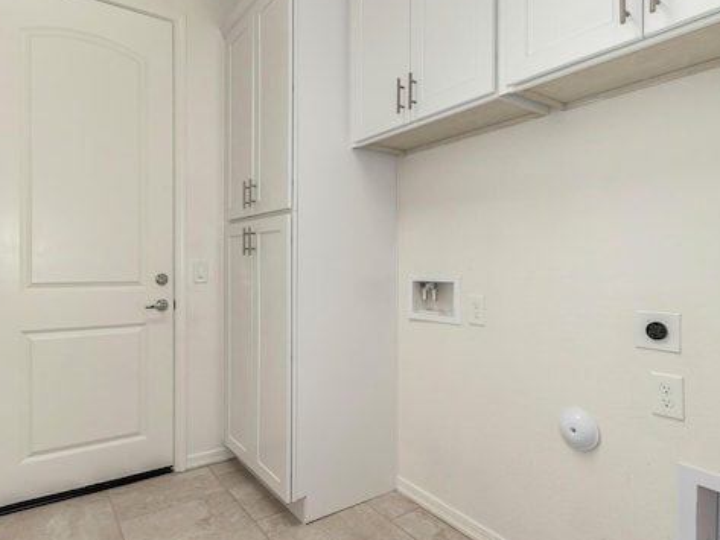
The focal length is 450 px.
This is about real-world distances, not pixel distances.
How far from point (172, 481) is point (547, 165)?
7.51 feet

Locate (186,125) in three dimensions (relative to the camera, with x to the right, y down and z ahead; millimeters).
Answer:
(-955, -796, 2395)

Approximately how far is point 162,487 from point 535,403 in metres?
1.81

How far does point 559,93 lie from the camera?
1.44 m

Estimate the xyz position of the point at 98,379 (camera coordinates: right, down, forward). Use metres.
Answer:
(-1.29, 0.54, 2.18)

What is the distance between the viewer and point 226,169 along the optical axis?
247 centimetres

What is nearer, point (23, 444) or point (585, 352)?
point (585, 352)

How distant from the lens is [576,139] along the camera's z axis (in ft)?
4.99

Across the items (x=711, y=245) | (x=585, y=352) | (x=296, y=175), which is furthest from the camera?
(x=296, y=175)

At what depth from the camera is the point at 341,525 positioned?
6.37 ft

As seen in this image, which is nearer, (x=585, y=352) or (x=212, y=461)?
(x=585, y=352)

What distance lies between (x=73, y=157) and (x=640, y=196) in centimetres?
235

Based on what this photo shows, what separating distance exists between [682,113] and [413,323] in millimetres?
1281

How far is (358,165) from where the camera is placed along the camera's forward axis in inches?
80.7

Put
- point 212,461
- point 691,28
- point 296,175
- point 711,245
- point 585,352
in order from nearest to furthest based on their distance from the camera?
point 691,28 → point 711,245 → point 585,352 → point 296,175 → point 212,461

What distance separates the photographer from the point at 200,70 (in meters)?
2.43

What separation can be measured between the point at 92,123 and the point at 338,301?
1.50 meters

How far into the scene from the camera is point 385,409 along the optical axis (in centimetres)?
219

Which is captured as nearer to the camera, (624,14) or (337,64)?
(624,14)

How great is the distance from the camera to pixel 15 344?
1983 millimetres

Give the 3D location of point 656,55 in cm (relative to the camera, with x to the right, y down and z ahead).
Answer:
(77, -56, 118)

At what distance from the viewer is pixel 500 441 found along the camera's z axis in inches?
70.2

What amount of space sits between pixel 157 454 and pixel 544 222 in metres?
2.18
